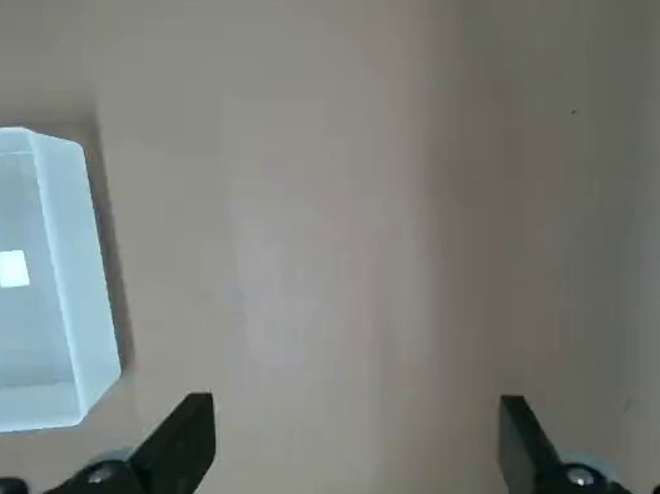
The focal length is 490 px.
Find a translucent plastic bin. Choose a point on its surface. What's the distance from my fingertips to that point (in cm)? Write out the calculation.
Where the fingertips would meet: at (359, 403), depth ≈ 15.6 cm
Translucent plastic bin: at (50, 354), depth ≈ 61.6 cm
Ahead = object depth - fingertip depth = 61.6 - 15.6 = 46.0 cm
Right of the fingertips ≈ -42.0 cm
Down from the fingertips ≈ 8.9 cm
Straight-line distance = √(ahead² + right² + down²) = √(46.0² + (-42.0)² + 8.9²) = 62.9 cm
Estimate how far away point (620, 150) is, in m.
0.60
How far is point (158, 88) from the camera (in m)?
0.57
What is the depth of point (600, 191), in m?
0.61
